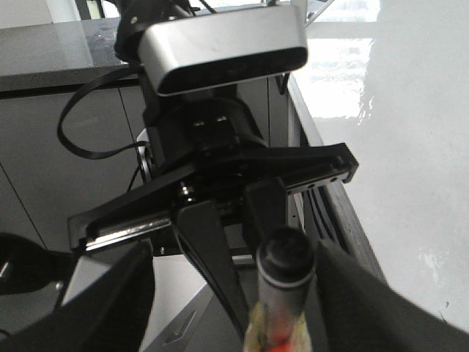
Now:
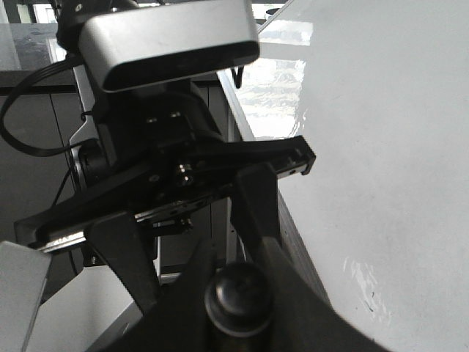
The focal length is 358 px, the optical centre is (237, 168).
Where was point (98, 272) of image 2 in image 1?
[167, 262]
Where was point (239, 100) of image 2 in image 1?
[299, 87]
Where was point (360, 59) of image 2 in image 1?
[436, 36]
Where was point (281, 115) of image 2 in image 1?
[345, 101]
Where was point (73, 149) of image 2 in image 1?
[140, 147]
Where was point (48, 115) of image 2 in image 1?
[119, 108]
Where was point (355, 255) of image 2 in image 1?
[427, 260]
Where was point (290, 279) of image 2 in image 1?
on the gripper
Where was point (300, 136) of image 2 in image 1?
moved
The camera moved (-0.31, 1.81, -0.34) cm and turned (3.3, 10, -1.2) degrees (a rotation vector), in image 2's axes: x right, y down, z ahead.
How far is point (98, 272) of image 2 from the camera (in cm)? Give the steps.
In image 1: (167, 262)
Lens distortion: small
Corrected for the turn = (167, 262) rotated by (-3.3, -10, 1.2) degrees = (95, 288)
Shift in y = 288 - 272 = 16 px
Pixels from centre = 288 - 168 = 120 px
Depth = (focal length × move down - pixels from centre × move ahead) / shift = (358 × 1.81 - 120 × (-0.34)) / 16 = (647.98 - (-40.8)) / 16 = 688.78 / 16 = 43.0 cm
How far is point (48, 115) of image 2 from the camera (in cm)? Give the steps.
In image 1: (119, 108)
Lens distortion: small
Corrected for the turn = (119, 108) rotated by (-3.3, -10, 1.2) degrees = (47, 122)
Shift in y = 122 - 115 = 7 px, too small to triangulate
Depth by eye ≈ 90.8 cm
